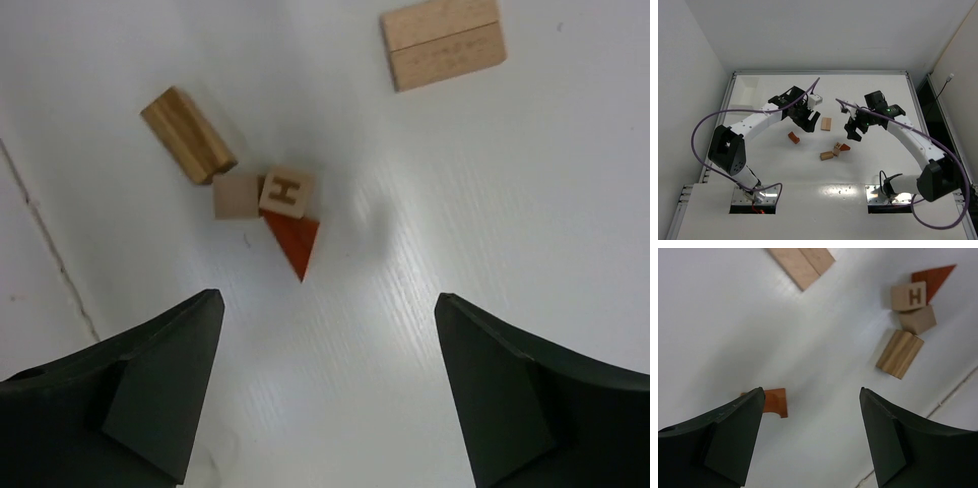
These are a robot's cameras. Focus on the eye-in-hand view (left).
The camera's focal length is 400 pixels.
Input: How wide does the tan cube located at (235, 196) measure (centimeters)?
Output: 3
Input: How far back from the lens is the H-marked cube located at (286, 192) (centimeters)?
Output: 26
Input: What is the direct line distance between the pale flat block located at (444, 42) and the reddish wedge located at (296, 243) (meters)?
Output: 0.17
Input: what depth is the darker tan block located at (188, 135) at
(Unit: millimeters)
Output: 260
